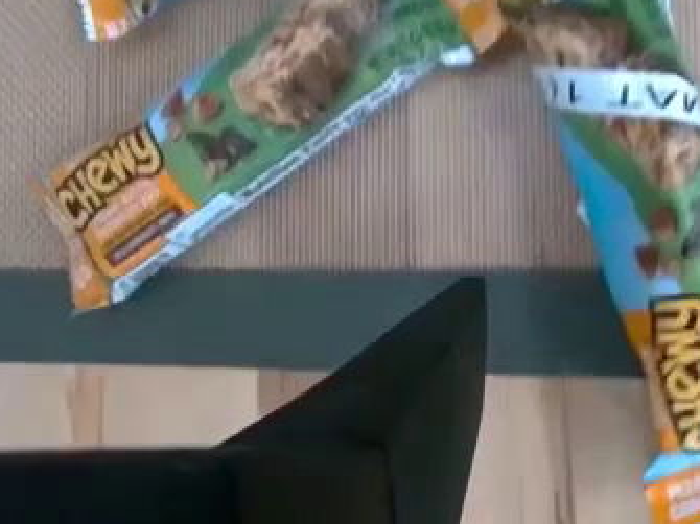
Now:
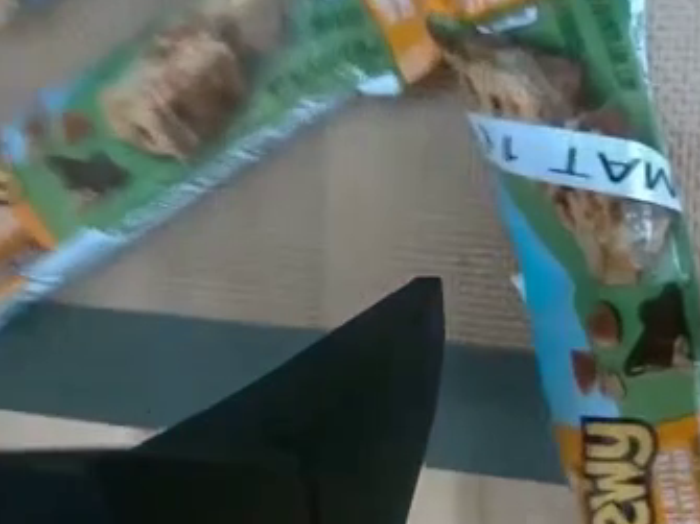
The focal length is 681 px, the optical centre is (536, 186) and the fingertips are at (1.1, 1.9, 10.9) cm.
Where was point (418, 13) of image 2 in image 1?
out of view
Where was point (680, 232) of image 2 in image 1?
out of view
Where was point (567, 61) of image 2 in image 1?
[614, 19]
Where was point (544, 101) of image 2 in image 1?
[599, 50]
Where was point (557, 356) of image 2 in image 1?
[622, 256]
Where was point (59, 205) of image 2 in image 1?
[195, 175]
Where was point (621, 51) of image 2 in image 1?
[654, 9]
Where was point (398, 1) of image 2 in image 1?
out of view
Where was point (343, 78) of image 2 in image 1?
[428, 52]
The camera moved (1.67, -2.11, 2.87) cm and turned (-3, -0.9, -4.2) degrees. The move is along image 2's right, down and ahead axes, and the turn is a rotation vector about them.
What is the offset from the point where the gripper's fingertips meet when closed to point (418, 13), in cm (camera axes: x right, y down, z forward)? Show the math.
Match in image 1: out of view, so can't triangulate
Estimated depth ≈ 13.0 cm
Right of the camera = (x - centre x) * depth / focal length = (418 - 536) * 13.0 / 681 = -2.3 cm
Down from the camera = (y - centre y) * depth / focal length = (13 - 186) * 13.0 / 681 = -3.3 cm
Offset = (right, down, depth) - fingertips = (-2.3, -3.3, 13.0) - (1.1, 1.9, 10.9) = (-3.4, -5.2, 2.1) cm
If I closed now, would that point be between the fingertips? no
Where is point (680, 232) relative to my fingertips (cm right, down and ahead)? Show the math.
Match in image 1: out of view, so can't triangulate
Estimated depth ≈ 11.6 cm
Right of the camera = (x - centre x) * depth / focal length = (680 - 536) * 11.6 / 681 = 2.5 cm
Down from the camera = (y - centre y) * depth / focal length = (232 - 186) * 11.6 / 681 = 0.8 cm
Offset = (right, down, depth) - fingertips = (2.5, 0.8, 11.6) - (1.1, 1.9, 10.9) = (1.4, -1.1, 0.7) cm
If I closed now, would that point be between the fingertips? maybe
